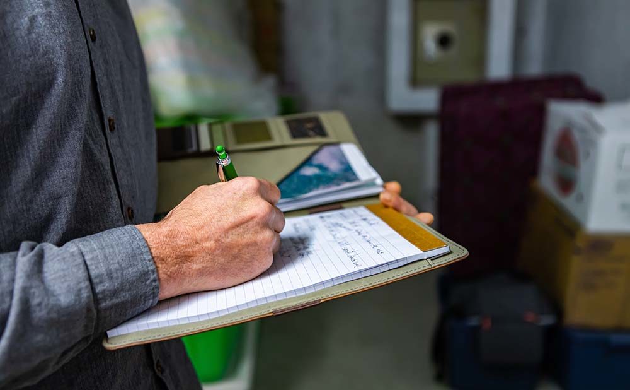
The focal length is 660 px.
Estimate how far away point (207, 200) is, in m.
0.524
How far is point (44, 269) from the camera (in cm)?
47.0
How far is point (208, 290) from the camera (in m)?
0.523
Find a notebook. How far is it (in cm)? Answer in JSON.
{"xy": [306, 265], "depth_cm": 53.4}
